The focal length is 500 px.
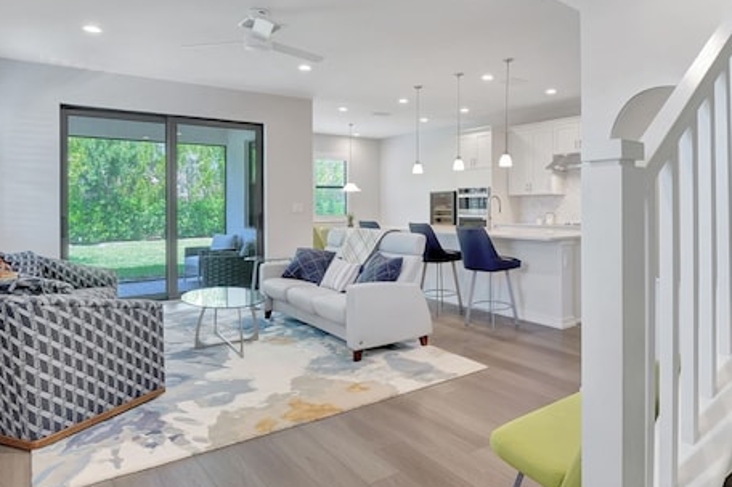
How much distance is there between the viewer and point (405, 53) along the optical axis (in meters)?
4.85

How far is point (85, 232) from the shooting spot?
19.5ft

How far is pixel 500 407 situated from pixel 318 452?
3.67ft

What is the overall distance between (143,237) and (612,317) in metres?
6.12

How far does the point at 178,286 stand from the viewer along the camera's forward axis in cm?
650

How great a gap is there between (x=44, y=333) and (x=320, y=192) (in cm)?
791

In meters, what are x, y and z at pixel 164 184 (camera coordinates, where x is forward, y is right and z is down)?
(6.31, -2.42, -0.74)

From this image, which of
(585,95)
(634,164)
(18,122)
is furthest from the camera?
(18,122)

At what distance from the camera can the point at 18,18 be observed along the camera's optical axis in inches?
166

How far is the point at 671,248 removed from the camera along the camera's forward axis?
3.43ft

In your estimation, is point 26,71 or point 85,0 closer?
point 85,0

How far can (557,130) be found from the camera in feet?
23.2

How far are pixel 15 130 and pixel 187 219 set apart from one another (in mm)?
1921

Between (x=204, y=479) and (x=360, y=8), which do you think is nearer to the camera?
(x=204, y=479)

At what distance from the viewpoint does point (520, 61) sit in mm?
5044

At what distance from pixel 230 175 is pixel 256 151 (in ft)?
1.58

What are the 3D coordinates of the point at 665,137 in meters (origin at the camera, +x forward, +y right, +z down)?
(0.98, 0.63, -0.22)

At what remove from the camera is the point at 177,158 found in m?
6.39

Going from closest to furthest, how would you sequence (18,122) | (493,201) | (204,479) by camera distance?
(204,479)
(18,122)
(493,201)

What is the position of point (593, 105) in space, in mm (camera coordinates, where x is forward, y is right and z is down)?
(2873, 1378, -837)

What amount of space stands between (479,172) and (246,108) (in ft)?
12.8

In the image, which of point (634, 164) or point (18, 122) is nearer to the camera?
point (634, 164)

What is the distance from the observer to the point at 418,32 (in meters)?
4.24
